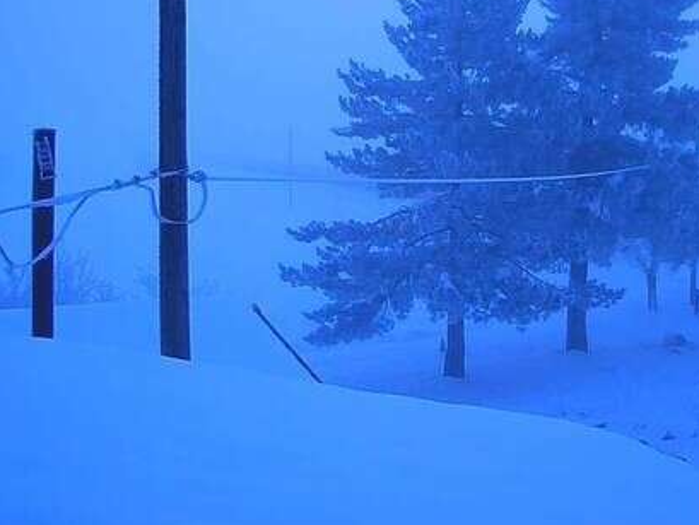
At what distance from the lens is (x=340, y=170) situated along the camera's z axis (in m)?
20.3

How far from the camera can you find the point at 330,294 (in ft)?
65.3

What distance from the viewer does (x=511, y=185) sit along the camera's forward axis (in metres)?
18.0

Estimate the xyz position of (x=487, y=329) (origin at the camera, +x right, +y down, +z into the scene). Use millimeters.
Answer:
(5010, 2094, 25344)

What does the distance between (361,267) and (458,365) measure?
3.87 meters

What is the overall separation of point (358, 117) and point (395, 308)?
5.19 meters

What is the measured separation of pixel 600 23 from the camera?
1896 cm

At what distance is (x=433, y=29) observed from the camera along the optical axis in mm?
18299

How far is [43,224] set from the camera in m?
5.93

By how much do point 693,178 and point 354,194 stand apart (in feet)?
120

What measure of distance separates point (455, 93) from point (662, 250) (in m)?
7.72

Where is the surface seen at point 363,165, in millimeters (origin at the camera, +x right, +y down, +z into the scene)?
(460, -2793, 19091)

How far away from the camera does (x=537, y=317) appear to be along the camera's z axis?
18.3 meters

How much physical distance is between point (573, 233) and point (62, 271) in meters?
25.2

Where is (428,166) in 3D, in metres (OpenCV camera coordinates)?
(2.10, -2.61, 18.04)

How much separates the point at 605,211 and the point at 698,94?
4.29 meters

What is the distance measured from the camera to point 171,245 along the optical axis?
6.42 m

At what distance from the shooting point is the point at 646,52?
61.4 feet
